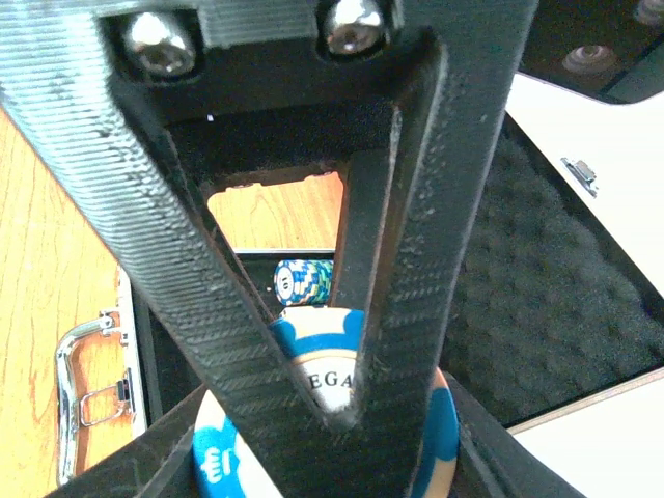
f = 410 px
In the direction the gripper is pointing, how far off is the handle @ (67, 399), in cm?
~10.1cm
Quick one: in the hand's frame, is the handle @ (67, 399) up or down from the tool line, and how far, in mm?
122mm down
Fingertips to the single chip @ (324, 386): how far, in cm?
~3.9cm
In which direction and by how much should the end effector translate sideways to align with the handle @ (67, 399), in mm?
163mm left
